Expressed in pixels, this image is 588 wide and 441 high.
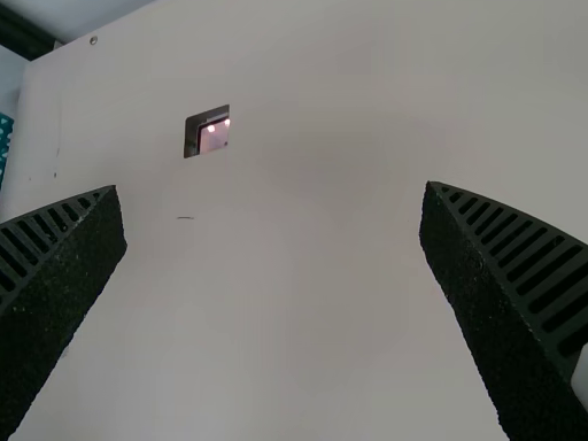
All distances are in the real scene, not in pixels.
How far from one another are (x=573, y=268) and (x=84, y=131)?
642 mm

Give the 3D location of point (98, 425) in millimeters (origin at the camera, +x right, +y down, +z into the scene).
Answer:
(-204, 214, 478)

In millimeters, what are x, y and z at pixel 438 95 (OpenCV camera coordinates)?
(123, -106, 378)

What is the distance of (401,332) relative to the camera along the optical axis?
0.351 meters

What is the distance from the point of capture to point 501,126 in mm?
348

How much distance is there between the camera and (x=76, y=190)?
0.587 m

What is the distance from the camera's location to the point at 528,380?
68mm

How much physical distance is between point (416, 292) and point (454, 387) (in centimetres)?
7.2

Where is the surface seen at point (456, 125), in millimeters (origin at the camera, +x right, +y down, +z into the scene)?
(133, -78, 365)

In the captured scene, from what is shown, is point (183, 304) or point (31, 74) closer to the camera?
point (183, 304)

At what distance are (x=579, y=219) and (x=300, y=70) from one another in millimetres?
285

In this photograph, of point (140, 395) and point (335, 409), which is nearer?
point (335, 409)

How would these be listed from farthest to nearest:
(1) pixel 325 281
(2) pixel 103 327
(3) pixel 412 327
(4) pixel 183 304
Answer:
1. (2) pixel 103 327
2. (4) pixel 183 304
3. (1) pixel 325 281
4. (3) pixel 412 327

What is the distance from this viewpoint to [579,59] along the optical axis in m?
0.330

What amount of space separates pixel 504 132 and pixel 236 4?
346 mm

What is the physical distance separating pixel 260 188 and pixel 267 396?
0.624ft

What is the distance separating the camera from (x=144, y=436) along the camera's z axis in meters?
0.446

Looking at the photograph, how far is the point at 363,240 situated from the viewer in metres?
0.382

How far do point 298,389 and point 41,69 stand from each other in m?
0.639

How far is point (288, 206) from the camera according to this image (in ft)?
1.392

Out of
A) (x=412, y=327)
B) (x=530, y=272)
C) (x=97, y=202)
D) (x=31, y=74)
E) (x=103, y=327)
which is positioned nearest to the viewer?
(x=530, y=272)

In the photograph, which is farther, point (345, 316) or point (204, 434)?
point (204, 434)

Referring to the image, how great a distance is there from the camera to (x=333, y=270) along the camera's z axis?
0.389m
